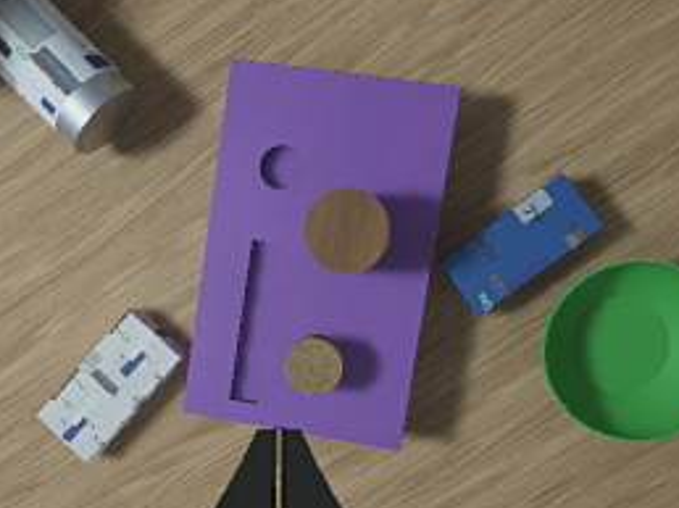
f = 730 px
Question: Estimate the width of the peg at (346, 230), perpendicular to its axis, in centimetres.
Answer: 4.0 centimeters

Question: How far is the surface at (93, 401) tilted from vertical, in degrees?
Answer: 90 degrees

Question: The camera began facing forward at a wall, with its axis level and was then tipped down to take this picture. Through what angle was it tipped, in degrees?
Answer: 87 degrees

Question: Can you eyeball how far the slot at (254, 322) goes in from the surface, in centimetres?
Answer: 0.6 centimeters

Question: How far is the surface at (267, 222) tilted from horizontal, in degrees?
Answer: 0 degrees

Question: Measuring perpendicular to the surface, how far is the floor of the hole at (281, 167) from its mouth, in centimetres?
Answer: 0.8 centimeters

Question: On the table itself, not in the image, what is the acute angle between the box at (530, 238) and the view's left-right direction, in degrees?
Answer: 37 degrees

